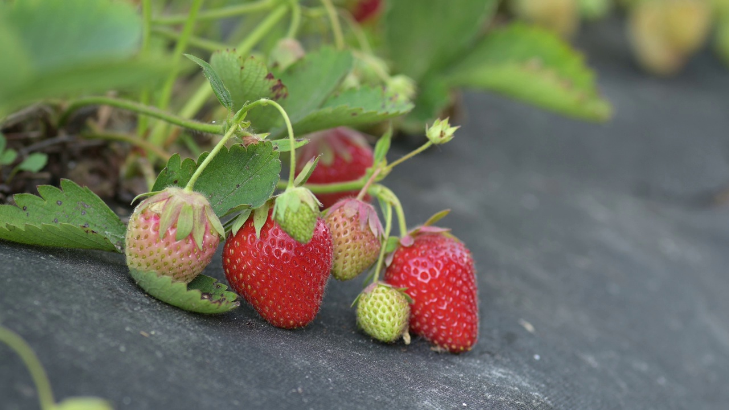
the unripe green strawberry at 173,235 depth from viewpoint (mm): 269
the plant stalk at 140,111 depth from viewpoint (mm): 314
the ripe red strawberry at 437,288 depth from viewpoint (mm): 313
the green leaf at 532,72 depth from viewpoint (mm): 460
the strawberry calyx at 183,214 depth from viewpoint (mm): 269
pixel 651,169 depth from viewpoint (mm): 653
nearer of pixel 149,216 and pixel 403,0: pixel 149,216
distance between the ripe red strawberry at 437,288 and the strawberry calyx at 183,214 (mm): 89
